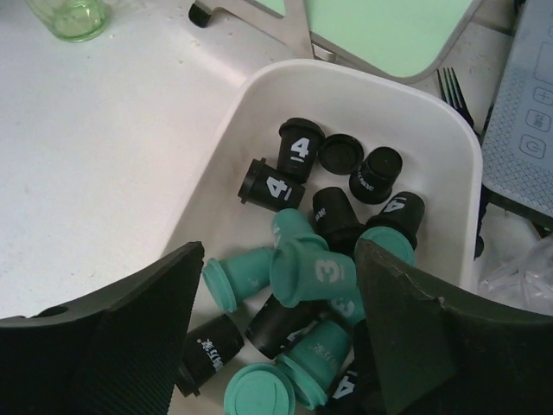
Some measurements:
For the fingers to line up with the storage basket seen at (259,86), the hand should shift 0.8 centimeters left.
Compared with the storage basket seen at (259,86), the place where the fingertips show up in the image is lower.
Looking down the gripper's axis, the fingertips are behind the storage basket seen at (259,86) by 13.0 centimeters.
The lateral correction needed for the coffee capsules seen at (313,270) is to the right.
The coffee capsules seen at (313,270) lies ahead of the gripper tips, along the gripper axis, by 0.8 centimeters.
